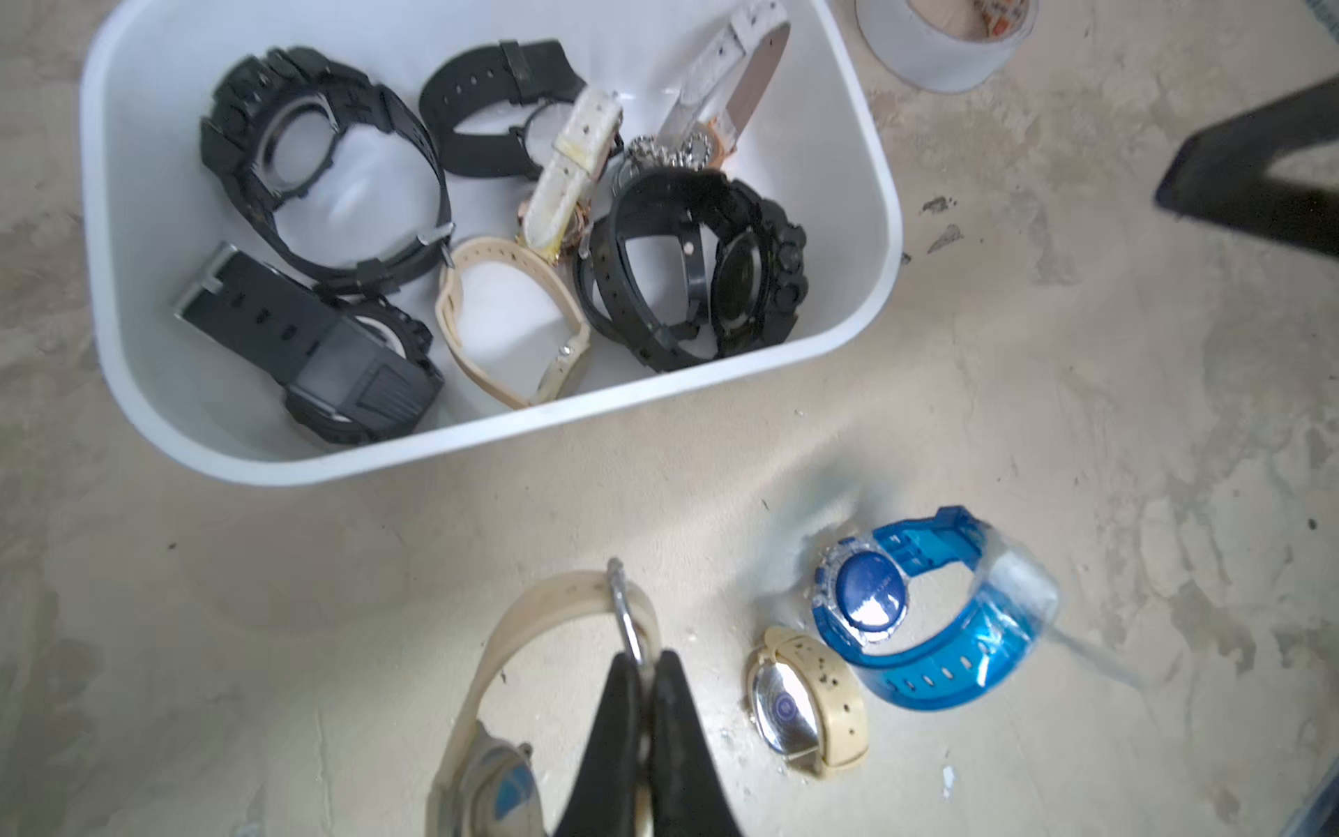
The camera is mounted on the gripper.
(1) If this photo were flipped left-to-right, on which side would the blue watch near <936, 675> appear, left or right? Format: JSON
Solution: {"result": "left"}
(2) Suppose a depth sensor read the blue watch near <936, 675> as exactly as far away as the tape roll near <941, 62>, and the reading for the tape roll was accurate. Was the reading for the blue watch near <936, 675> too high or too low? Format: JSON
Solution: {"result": "too high"}
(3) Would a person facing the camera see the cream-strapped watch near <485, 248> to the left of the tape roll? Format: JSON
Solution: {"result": "no"}
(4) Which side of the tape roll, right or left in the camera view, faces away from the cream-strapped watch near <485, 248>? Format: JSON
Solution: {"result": "right"}
